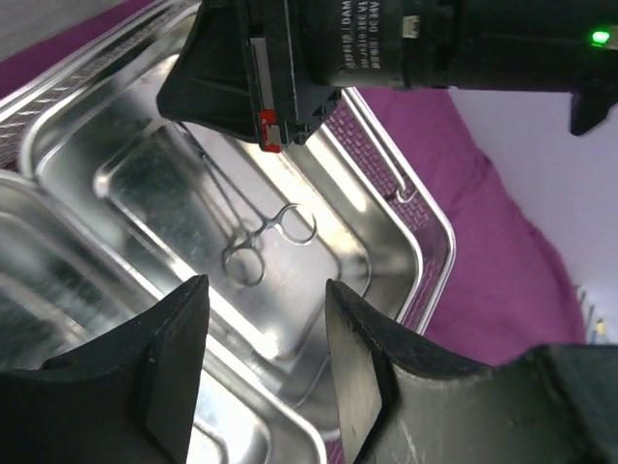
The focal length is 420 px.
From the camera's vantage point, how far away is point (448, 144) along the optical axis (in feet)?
1.533

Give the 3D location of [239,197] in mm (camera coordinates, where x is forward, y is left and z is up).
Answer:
(280, 47, 23)

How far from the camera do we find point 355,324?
0.098 meters

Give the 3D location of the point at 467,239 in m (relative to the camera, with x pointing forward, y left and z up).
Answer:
(0.461, -0.168, -0.008)

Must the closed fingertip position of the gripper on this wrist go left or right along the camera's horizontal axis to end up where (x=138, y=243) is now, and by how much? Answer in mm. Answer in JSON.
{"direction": "left", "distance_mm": 82}

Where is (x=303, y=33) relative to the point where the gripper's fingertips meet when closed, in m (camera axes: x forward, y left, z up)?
(0.007, -0.014, 0.092)

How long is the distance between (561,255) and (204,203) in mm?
545

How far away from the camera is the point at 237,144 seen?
285mm

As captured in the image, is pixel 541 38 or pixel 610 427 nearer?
pixel 610 427

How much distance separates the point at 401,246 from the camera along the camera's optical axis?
0.328 metres

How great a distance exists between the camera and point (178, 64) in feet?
0.666

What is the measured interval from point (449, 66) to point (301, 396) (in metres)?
0.230

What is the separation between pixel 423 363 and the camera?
0.240 ft

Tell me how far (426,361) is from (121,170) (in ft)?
0.691

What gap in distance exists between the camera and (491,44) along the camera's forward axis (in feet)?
0.445

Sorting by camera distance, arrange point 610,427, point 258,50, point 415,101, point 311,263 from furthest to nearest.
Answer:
point 415,101 > point 311,263 > point 258,50 > point 610,427

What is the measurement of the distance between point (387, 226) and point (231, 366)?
163 mm

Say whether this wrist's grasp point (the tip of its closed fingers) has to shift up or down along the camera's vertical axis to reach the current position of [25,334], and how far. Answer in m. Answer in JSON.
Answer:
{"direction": "down", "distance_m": 0.031}

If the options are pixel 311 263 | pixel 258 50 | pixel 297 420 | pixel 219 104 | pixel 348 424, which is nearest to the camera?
pixel 348 424

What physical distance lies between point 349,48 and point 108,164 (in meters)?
0.151

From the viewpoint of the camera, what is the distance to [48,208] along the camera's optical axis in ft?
0.537

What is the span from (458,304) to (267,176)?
24.8 cm

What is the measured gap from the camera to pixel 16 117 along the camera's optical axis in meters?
0.150

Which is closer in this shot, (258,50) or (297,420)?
(258,50)

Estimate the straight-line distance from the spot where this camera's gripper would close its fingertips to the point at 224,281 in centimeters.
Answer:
12.4

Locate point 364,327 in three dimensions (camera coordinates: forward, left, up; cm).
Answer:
(9.6, -1.2, -2.2)

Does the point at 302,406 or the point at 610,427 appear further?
the point at 302,406
